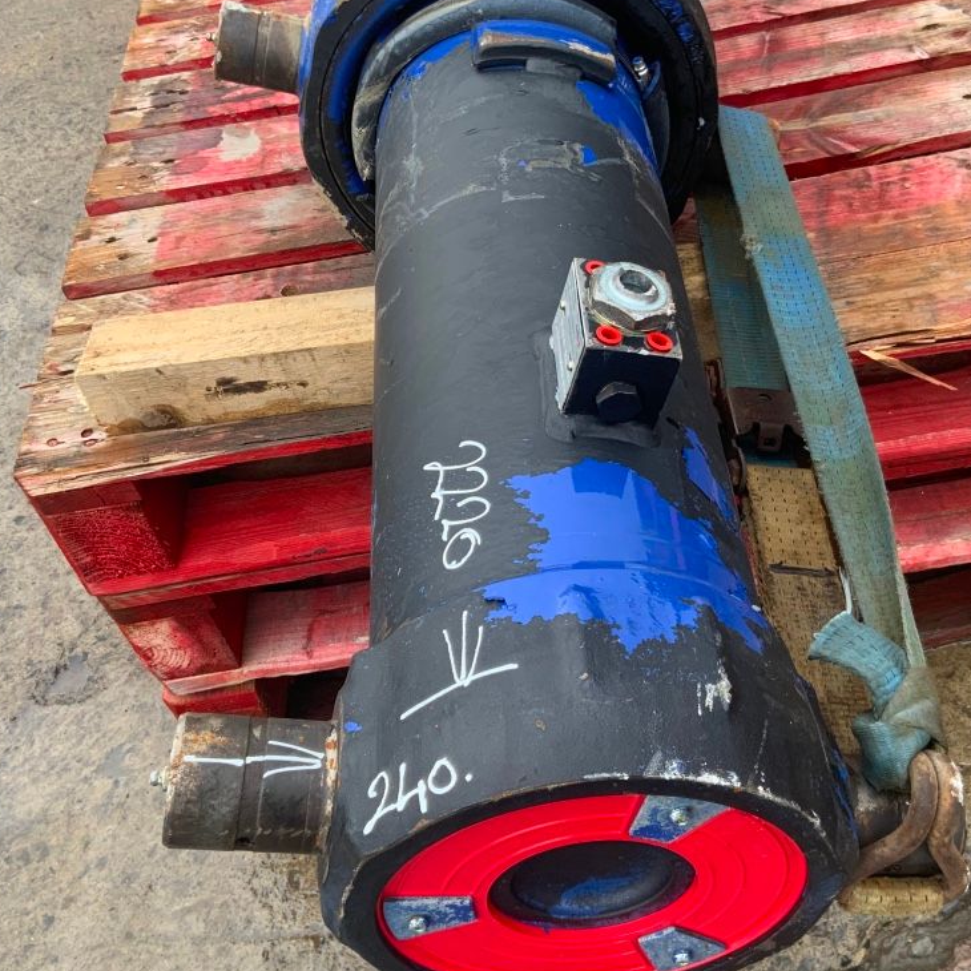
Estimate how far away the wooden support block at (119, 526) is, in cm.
123.8
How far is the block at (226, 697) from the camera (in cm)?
145.6
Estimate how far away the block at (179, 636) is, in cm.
135.7
